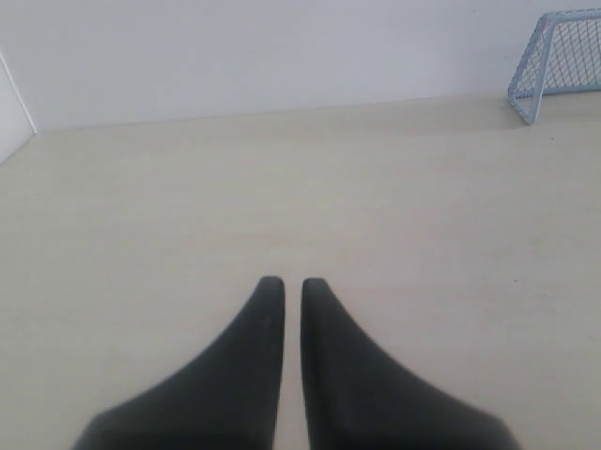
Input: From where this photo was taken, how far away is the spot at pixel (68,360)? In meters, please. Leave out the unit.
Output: 0.353
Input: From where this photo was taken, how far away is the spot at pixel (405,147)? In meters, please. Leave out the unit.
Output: 0.553
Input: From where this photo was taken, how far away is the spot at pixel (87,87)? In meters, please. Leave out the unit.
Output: 0.701
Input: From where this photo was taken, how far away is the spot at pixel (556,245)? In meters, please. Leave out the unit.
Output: 0.376
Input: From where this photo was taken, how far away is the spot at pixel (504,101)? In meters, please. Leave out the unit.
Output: 0.627
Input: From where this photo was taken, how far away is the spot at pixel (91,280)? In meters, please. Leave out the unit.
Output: 0.424
